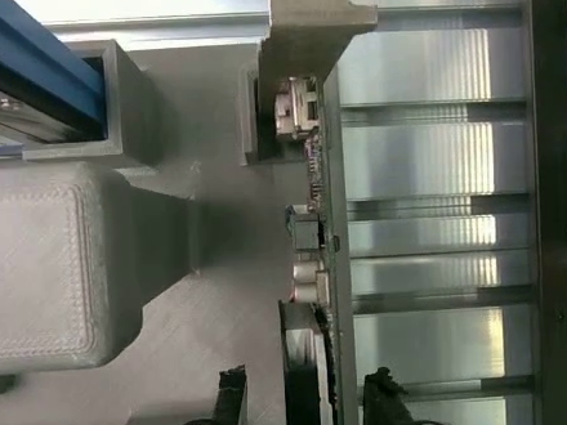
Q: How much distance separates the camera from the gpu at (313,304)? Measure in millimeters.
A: About 138 mm.
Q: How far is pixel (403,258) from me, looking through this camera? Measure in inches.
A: About 8.5 in.
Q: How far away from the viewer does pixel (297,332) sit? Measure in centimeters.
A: About 13.7 cm.
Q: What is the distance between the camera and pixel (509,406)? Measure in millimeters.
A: About 216 mm.
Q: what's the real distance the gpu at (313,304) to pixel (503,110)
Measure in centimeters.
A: About 13.5 cm.
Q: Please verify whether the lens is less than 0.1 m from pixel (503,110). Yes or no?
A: No.
